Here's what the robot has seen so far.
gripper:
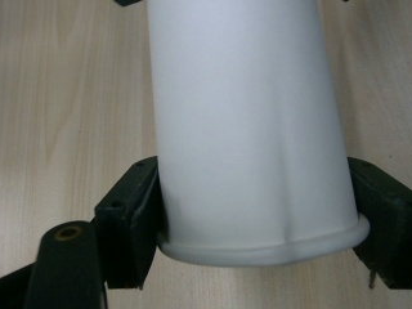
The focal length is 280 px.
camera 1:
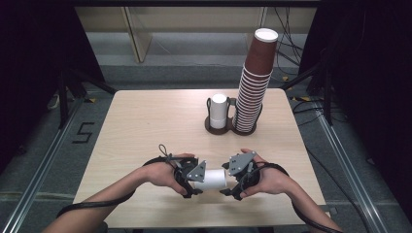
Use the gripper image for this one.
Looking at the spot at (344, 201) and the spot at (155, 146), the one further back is the spot at (155, 146).
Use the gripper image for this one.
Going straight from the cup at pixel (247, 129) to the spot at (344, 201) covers 1.2 inches.
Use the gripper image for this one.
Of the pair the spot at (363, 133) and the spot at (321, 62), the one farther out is the spot at (363, 133).
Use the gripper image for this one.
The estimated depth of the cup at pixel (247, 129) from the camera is 2.5 inches.
